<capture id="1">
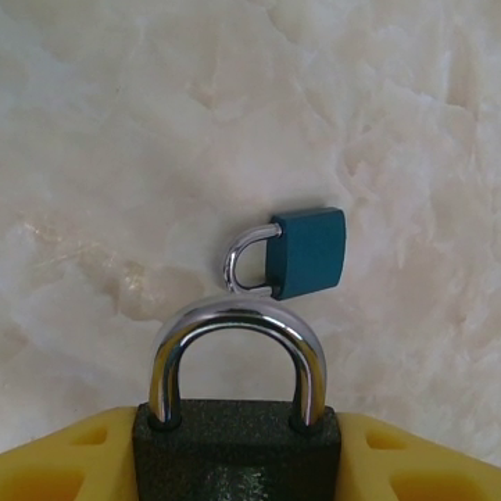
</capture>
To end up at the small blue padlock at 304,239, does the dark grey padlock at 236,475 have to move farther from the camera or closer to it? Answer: farther
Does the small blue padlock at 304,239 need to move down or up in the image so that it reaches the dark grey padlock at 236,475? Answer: down
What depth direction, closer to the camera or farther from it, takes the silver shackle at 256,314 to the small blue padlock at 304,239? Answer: farther
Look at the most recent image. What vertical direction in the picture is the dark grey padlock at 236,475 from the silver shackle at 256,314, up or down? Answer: down
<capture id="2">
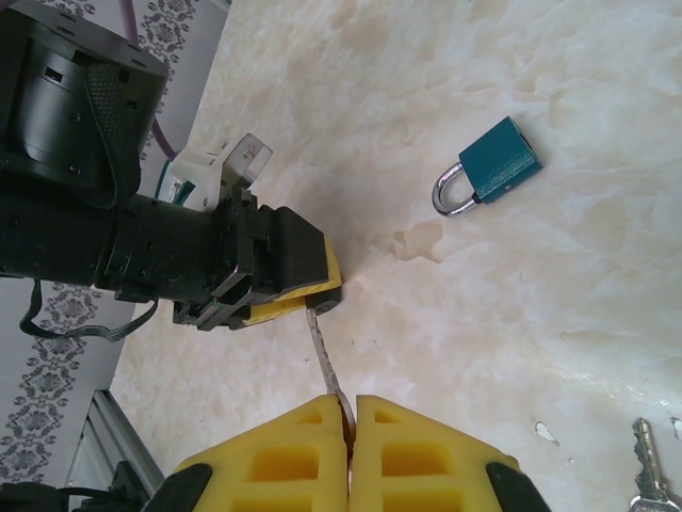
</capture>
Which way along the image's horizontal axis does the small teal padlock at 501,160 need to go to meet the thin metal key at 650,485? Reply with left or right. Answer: right
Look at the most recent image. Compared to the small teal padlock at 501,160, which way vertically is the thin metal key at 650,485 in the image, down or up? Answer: down
